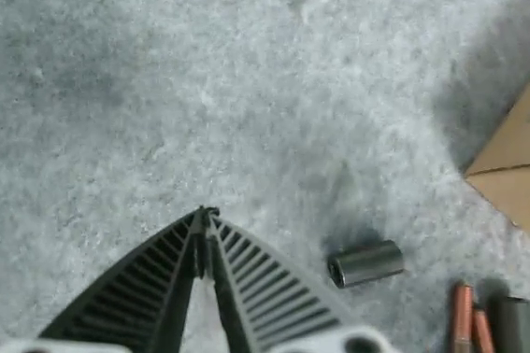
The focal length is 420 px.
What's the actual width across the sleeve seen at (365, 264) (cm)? roughly 1.6 centimeters
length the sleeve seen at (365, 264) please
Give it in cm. roughly 3.5 centimeters
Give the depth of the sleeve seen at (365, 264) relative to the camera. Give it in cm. roughly 20.3 centimeters
